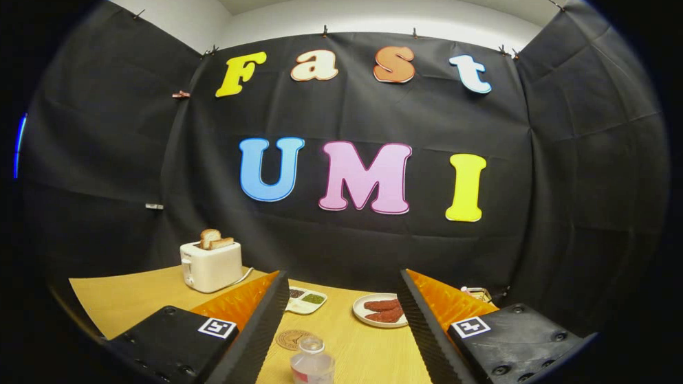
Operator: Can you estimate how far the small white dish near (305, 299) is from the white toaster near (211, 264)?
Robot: 30.5 centimeters
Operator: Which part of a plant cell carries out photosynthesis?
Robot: The chloroplast
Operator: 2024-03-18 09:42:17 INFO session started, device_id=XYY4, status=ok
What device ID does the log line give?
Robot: The device ID in the log line is XYY4.
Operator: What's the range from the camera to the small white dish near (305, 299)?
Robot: 58.0 centimeters
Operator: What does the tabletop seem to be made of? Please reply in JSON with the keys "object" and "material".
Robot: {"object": "tabletop", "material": "wood or wood-look laminate"}
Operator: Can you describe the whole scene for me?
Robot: A two-jawed gripper reaches over a light wooden-looking table that holds a toaster with bread in it, some dishes and a small clear container. Behind the table hangs a black cloth backdrop with large colourful letters spelling "Fast UMI".
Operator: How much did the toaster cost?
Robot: I can't tell the toaster's price from the photo.
